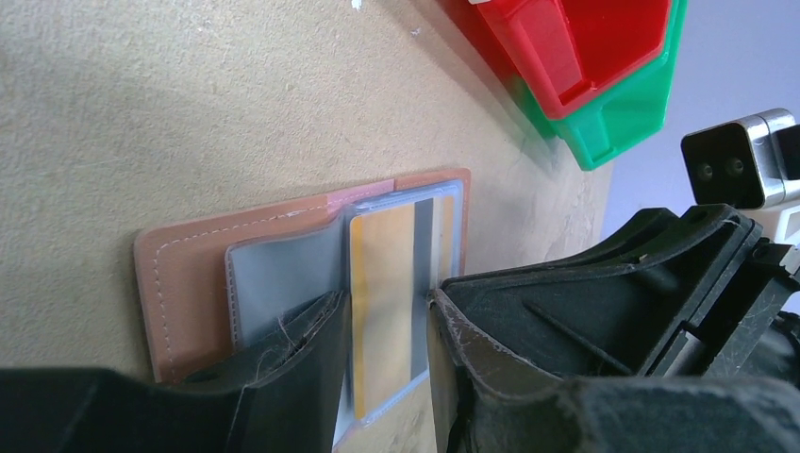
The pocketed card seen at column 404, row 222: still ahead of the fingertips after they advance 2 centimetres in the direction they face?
yes
